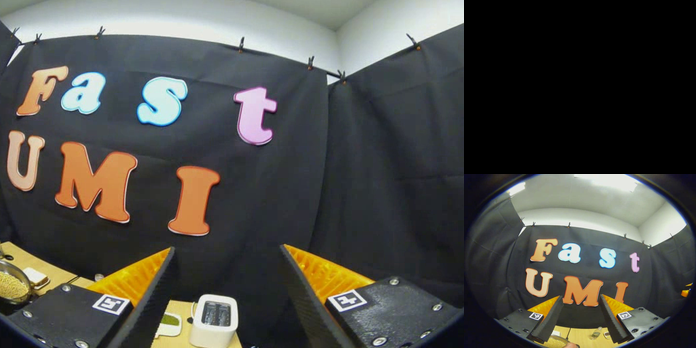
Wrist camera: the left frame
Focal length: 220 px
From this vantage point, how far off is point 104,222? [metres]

about 0.707 m

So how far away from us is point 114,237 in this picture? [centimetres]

about 71.7 cm

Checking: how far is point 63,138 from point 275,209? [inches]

about 35.3 in

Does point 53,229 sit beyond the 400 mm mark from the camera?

yes

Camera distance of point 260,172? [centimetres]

about 80.2 cm

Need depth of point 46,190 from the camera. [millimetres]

about 643 mm

